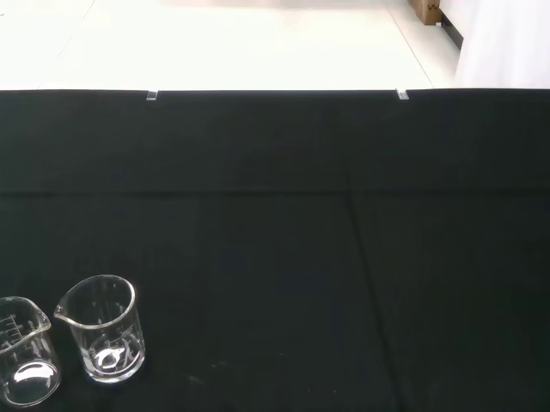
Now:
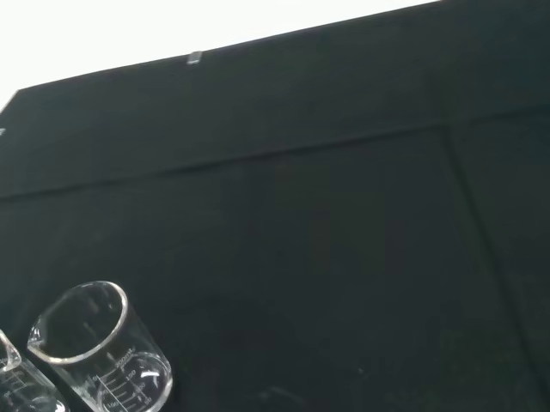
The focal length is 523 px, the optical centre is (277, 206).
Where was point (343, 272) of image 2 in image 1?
[272, 289]
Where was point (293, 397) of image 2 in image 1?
[234, 370]
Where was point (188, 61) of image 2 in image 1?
[147, 97]
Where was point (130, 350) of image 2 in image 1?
[130, 326]
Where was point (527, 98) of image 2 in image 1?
[404, 182]
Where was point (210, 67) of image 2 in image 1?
[166, 107]
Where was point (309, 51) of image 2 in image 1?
[251, 111]
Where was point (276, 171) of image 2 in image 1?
[223, 206]
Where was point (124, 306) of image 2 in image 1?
[130, 295]
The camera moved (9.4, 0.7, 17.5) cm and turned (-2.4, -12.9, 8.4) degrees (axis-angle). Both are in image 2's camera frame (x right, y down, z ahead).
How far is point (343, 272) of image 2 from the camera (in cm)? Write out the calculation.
Match in image 1: (272, 289)
Lens distortion: small
Without the rotation = (272, 289) rotated by (2.4, 12.9, -8.4) degrees = (402, 260)
Shift in x = 402 - 343 = 59 px
Pixels from centre = 402 - 277 = 125 px
Depth = (focal length * move right - pixels from centre * move ahead) / shift = (523 * 9.4 - 125 * 17.5) / 59 = (4916.2 - 2187.5) / 59 = 2728.7 / 59 = 46.2 cm
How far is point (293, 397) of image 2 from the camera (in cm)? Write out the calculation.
Match in image 1: (234, 370)
Lens distortion: small
Without the rotation = (234, 370) rotated by (2.4, 12.9, -8.4) degrees = (375, 344)
Shift in x = 375 - 293 = 82 px
Pixels from centre = 375 - 277 = 98 px
Depth = (focal length * move right - pixels from centre * move ahead) / shift = (523 * 9.4 - 98 * 17.5) / 82 = (4916.2 - 1715) / 82 = 3201.2 / 82 = 39.0 cm
